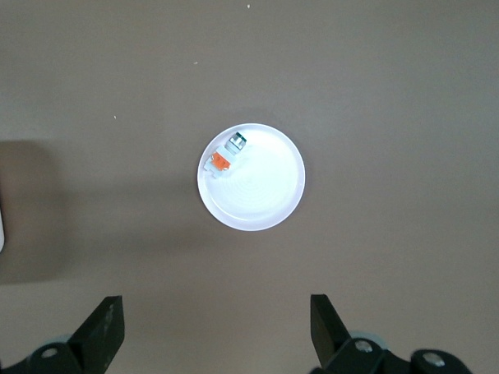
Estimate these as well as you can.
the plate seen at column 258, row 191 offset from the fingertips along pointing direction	0.40m
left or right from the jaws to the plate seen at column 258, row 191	Right
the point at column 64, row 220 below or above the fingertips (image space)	Above
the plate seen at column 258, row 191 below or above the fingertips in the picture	Above
